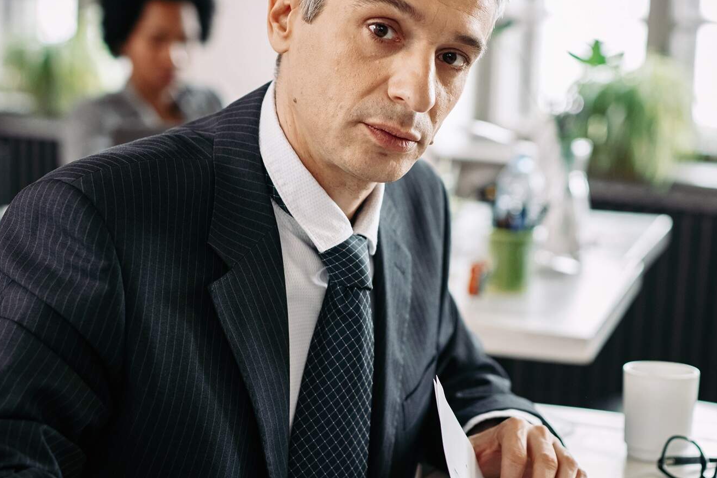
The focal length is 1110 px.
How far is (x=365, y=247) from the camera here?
1359mm

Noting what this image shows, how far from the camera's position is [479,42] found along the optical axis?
133 cm

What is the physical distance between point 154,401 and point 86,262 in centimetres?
16

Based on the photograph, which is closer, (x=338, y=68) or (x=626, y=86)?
(x=338, y=68)

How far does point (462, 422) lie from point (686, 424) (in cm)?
31

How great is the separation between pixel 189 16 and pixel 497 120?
161cm

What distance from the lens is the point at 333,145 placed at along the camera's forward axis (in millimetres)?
1314

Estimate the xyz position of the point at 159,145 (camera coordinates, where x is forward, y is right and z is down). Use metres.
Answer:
(1.30, -0.23, -0.11)

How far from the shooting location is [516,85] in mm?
5029

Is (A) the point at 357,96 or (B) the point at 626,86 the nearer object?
(A) the point at 357,96

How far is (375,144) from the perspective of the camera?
1.30 meters

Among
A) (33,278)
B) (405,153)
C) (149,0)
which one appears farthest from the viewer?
(149,0)

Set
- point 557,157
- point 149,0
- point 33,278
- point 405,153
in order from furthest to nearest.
point 149,0 > point 557,157 > point 405,153 > point 33,278

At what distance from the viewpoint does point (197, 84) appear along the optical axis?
14.6ft

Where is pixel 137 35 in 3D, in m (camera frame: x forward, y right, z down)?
(3.97, -0.77, -0.71)

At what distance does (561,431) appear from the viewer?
1.59 m

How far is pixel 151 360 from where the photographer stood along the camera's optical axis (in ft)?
3.83

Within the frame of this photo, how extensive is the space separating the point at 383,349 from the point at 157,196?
35 centimetres

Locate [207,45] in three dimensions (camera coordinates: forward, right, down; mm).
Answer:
(5106, -682, -875)

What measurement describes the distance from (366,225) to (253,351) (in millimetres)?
281

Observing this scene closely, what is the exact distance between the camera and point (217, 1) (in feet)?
14.9

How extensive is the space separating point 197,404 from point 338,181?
34 centimetres

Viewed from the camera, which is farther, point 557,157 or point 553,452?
point 557,157
